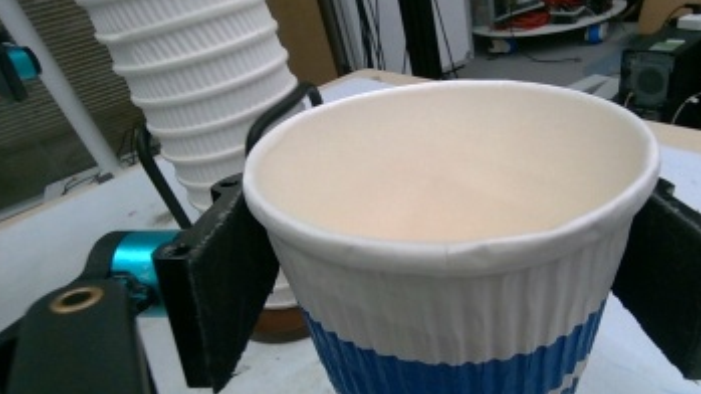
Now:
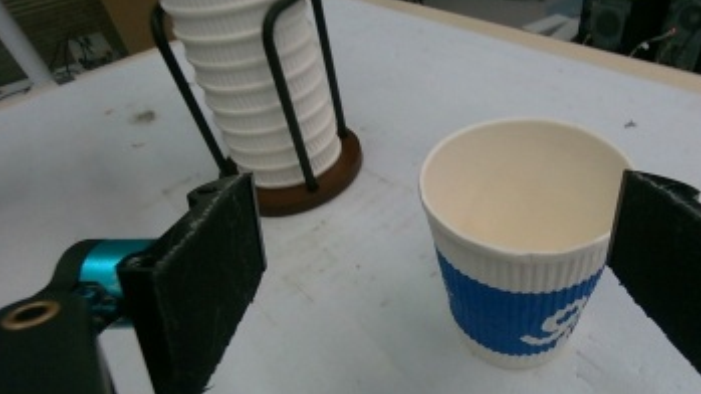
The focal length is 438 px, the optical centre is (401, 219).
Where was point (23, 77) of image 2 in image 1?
[93, 165]
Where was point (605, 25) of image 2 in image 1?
[647, 82]
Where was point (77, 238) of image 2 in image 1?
hidden
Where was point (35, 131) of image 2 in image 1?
[60, 236]
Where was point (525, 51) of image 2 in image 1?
hidden
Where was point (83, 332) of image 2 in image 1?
on the gripper
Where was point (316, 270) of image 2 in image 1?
out of view
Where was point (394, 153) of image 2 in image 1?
hidden
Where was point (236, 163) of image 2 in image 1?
hidden
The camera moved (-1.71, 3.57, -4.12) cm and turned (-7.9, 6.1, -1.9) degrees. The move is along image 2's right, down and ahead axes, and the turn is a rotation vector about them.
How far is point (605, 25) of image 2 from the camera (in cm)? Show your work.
Same point in image 1: (647, 82)
Lens distortion: small
With the camera's turn undone = (647, 82) rotated by (7.9, -6.1, 1.9) degrees = (605, 29)
Parallax in y = 29 - 25 = 4 px, too small to triangulate
Depth by eye: about 142.4 cm
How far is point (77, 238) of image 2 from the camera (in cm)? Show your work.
Same point in image 1: hidden, so can't triangulate
Depth by eye: about 30.2 cm
